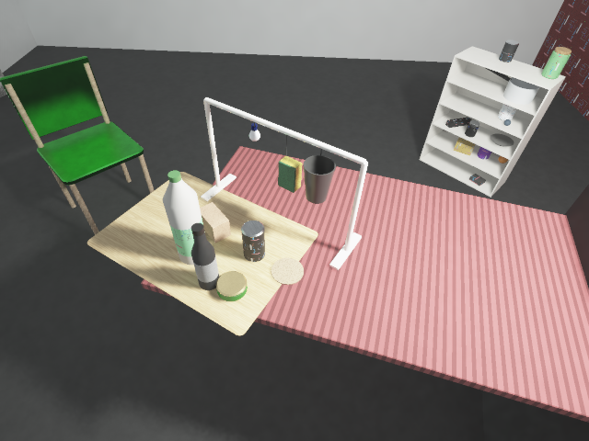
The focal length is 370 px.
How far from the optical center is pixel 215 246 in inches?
45.63

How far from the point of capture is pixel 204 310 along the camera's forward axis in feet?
3.284

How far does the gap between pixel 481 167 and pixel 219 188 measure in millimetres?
1997

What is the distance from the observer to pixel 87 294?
6.344 ft

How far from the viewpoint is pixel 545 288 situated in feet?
3.586

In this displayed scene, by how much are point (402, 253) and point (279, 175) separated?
461 millimetres

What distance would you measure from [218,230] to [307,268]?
0.299 m

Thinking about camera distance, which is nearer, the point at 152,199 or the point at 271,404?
the point at 152,199

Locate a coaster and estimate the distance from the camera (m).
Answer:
[287, 271], 1.097 m

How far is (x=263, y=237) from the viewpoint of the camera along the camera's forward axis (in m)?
1.068

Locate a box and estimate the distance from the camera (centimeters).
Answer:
[214, 222], 113.3 centimeters

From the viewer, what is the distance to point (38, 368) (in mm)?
1659

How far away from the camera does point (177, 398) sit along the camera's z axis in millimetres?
1593

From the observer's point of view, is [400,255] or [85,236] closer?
[400,255]

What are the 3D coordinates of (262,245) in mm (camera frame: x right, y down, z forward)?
(-93, 74, 1085)

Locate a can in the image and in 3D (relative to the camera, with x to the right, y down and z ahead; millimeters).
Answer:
[253,241], at (-116, 59, 1048)

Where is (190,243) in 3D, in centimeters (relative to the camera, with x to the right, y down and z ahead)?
(-29.3, 6.6, 103.9)

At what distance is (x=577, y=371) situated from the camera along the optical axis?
0.922 meters

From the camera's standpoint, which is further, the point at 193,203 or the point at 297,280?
the point at 297,280

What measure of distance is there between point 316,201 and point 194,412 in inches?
44.46
